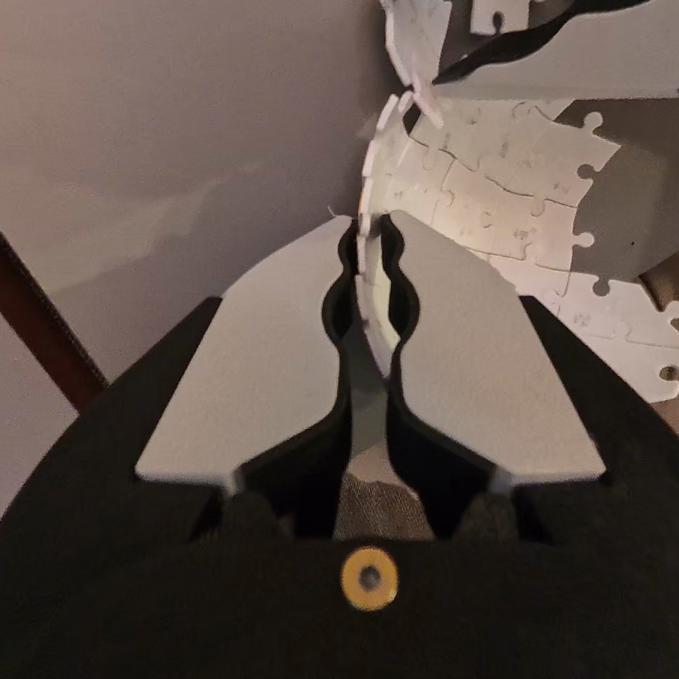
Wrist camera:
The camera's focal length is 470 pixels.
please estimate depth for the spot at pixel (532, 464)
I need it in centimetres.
That's 6.6 centimetres.
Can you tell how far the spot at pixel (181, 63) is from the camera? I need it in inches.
4.5 inches or so.
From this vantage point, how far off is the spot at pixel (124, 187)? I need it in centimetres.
I'd say 12.4 centimetres.
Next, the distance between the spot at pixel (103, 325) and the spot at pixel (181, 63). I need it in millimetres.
Just about 75 millimetres.
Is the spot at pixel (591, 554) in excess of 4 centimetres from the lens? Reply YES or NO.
YES
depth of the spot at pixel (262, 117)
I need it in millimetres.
It's 127 millimetres away.
